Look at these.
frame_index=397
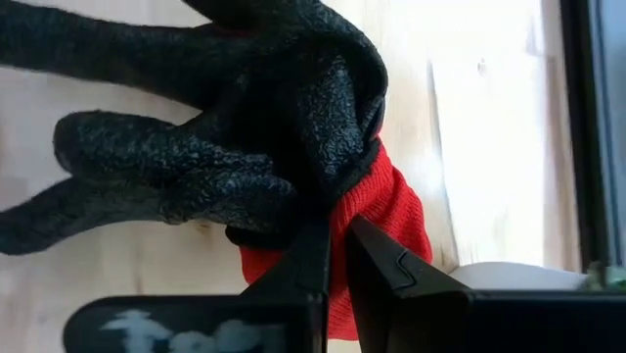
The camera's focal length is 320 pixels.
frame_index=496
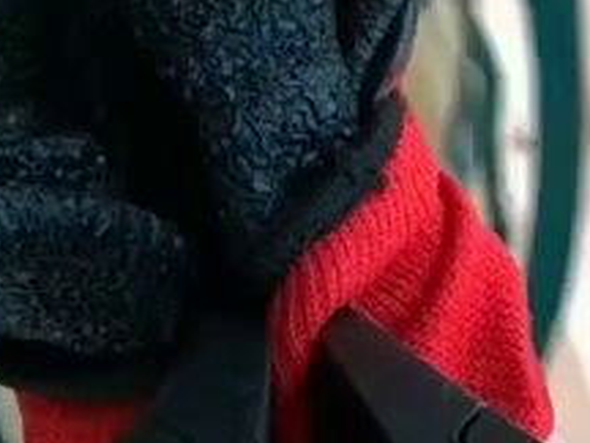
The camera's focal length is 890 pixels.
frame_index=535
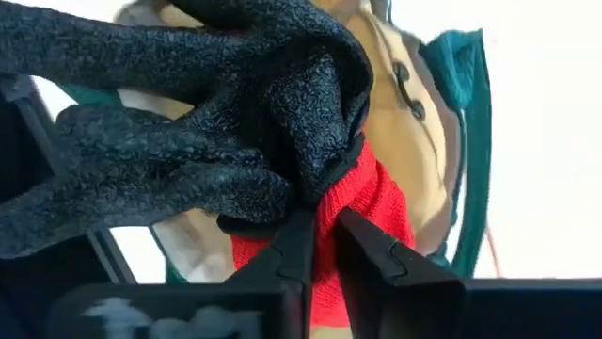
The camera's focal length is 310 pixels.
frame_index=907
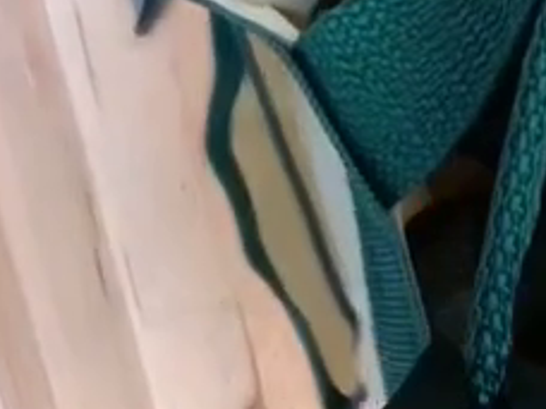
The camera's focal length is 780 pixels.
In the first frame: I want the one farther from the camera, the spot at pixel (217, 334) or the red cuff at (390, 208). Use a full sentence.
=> Of the pair the spot at pixel (217, 334) and the red cuff at (390, 208), the one farther out is the red cuff at (390, 208).
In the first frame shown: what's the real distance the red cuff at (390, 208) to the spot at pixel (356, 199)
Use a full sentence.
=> The estimated distance from the spot at pixel (356, 199) to the red cuff at (390, 208) is 20 mm.
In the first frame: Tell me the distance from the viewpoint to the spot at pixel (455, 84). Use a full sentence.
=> The depth of the spot at pixel (455, 84) is 206 mm.
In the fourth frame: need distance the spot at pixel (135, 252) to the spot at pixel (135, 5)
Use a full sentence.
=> In the real scene, the spot at pixel (135, 252) and the spot at pixel (135, 5) are separated by 87 mm, point to point.
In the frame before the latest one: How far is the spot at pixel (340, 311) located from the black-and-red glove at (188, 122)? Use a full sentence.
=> The estimated distance from the black-and-red glove at (188, 122) to the spot at pixel (340, 311) is 82 mm.
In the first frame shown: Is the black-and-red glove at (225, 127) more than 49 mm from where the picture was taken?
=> Yes
